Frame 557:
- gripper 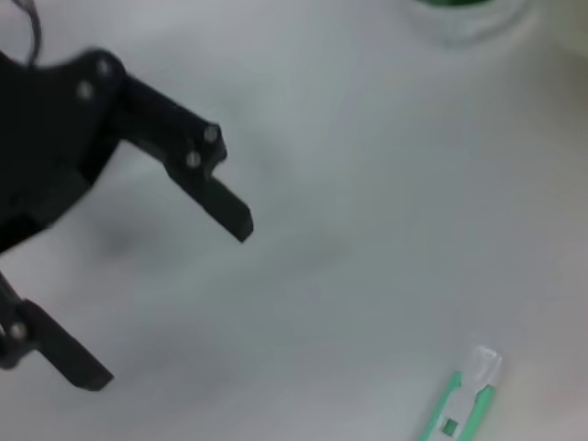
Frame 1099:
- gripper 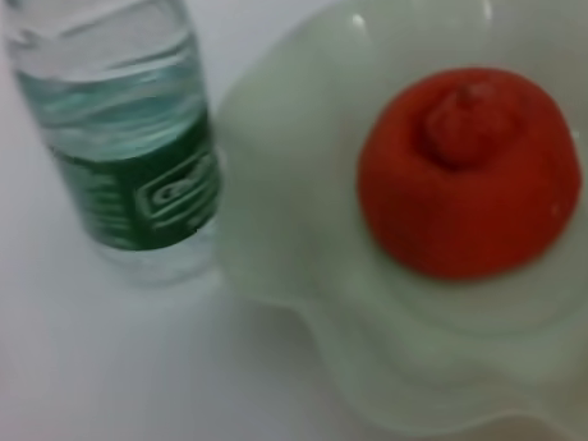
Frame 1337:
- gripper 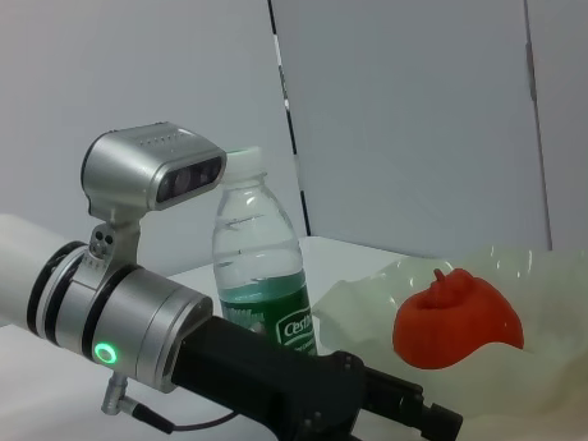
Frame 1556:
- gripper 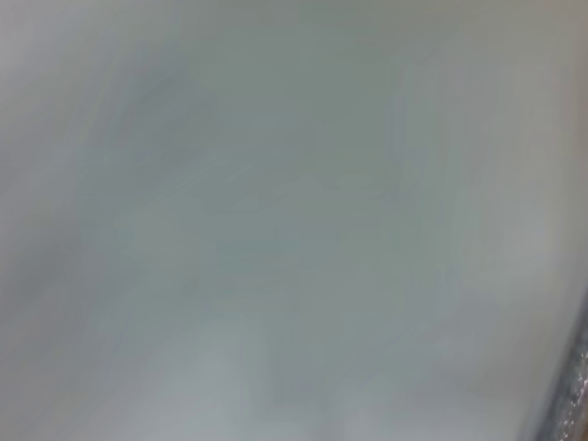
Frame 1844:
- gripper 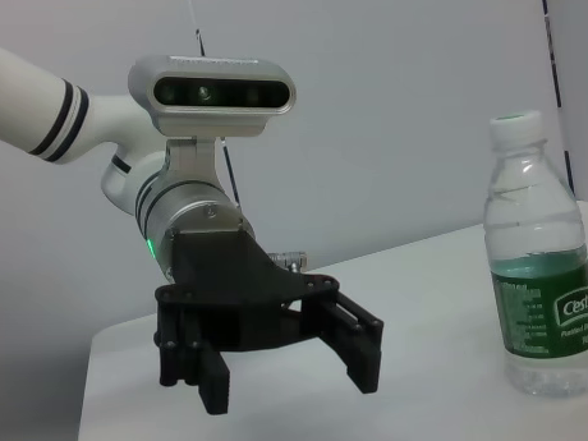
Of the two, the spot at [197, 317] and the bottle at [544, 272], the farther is the bottle at [544, 272].
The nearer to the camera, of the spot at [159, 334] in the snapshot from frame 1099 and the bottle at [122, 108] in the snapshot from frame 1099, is the bottle at [122, 108] in the snapshot from frame 1099.
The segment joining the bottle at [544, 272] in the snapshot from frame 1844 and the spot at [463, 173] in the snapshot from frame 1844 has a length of 48.0 cm.
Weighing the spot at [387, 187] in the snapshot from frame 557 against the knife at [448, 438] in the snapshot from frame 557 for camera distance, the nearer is the knife at [448, 438] in the snapshot from frame 557.
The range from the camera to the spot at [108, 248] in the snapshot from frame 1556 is 27.5 cm.
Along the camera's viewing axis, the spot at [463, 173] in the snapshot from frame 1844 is 93.4 cm out.
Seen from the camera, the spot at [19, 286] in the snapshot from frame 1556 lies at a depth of 27.8 cm.
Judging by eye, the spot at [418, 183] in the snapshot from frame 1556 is 25.9 cm from the camera.
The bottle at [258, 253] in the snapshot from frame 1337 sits 49.7 cm from the camera.
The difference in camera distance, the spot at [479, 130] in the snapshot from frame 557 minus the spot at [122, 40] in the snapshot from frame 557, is -5.9 cm.
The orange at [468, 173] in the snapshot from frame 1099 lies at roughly 27.7 cm from the camera.
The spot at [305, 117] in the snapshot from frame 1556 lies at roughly 27.4 cm from the camera.
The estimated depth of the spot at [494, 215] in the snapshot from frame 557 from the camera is 29.9 cm.
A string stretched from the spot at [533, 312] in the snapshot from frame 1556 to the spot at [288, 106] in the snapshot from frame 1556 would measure 10.9 cm.
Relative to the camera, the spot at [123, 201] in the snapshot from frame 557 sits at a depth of 34.0 cm.
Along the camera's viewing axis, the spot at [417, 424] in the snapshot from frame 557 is 27.8 cm out.
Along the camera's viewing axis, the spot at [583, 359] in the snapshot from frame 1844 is 47.8 cm out.
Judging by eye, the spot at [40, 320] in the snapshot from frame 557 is 22.7 cm from the camera.
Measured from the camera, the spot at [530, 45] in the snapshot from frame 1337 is 62.9 cm away.
